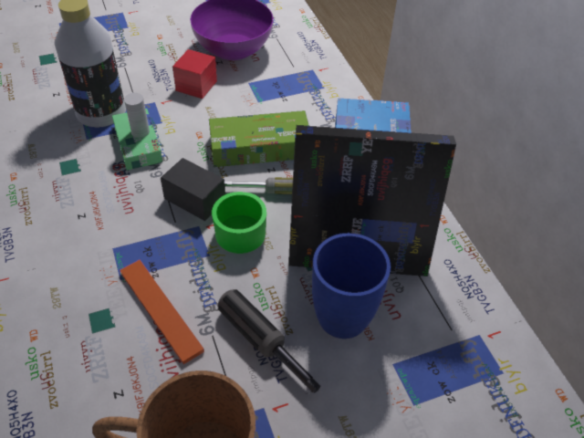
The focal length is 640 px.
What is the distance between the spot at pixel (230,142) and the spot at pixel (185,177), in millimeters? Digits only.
73

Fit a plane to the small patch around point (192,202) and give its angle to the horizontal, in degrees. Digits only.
90

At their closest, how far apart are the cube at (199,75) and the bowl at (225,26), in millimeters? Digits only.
15

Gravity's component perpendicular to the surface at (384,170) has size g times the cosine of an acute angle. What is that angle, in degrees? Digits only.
75

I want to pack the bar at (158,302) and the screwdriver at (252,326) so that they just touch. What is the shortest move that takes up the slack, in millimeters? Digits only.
30

